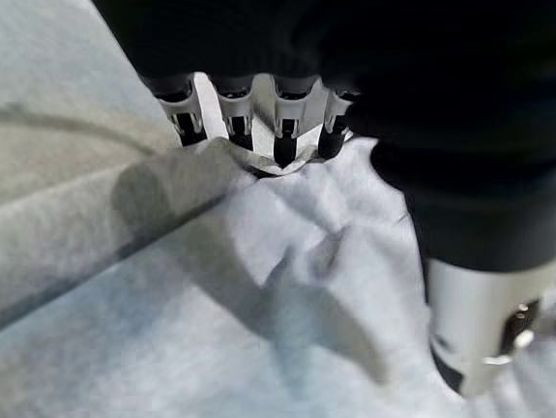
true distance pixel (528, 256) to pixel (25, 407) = 4.2in.
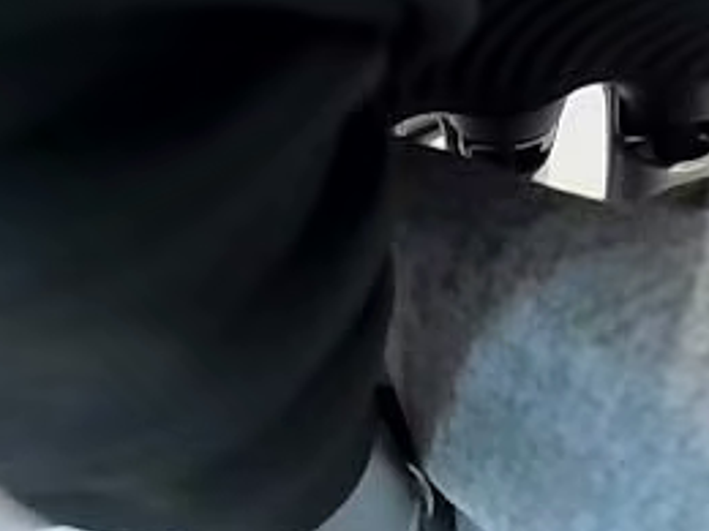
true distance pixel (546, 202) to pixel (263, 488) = 2.0in.
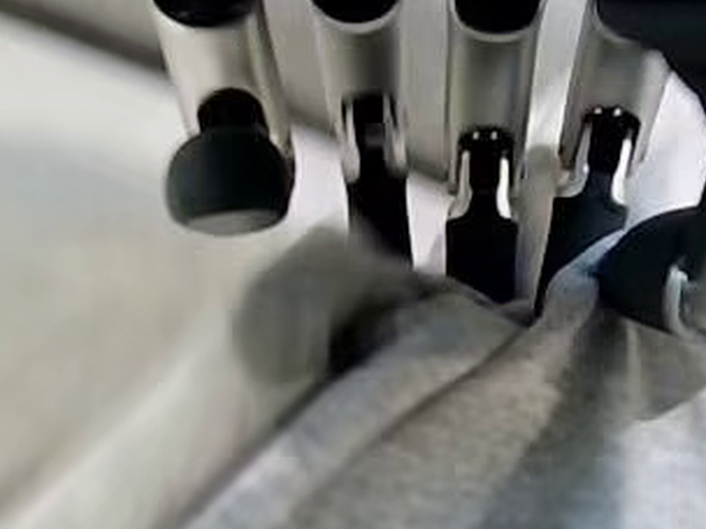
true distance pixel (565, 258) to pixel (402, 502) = 2.5in.
